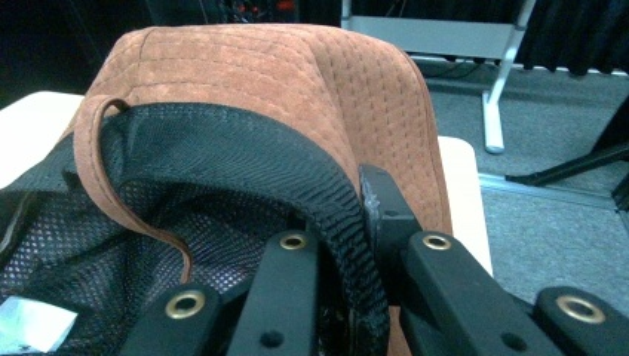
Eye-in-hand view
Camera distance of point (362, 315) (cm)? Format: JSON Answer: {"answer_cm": 7.4}
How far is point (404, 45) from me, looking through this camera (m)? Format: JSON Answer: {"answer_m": 1.562}
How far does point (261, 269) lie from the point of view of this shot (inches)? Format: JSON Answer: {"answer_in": 2.6}
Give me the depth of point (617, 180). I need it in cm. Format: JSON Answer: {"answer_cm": 120.1}
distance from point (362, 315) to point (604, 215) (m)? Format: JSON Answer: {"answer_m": 1.422}
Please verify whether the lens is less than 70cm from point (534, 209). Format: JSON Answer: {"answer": false}
